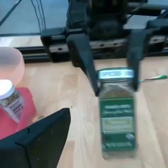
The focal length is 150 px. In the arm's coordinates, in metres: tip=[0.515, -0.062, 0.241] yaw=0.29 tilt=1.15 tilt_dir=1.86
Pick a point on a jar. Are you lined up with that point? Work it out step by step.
Jar: at (116, 116)
Going straight down, the gripper lands at: (115, 155)
Error right in the picture ≈ 0.002 m
Error up in the picture ≈ 0.029 m
Picture right, in the arm's axes = (cos(yaw), sin(yaw)) = (cos(0.29), sin(0.29)) = (0.958, 0.286)
Picture up, in the arm's axes = (-sin(yaw), cos(yaw)) = (-0.286, 0.958)
Move = error right × picture right + error up × picture up = 0.002 × (0.958, 0.286) + 0.029 × (-0.286, 0.958) = (-0.006, 0.028) m
New position = tip + move = (0.515, -0.062) + (-0.006, 0.028) = (0.509, -0.034) m
Distance to move = √((-0.006)² + 0.028²) = 0.029 m
Lined up (within 0.02 m)? 0.029 ≥ 0.02, so no
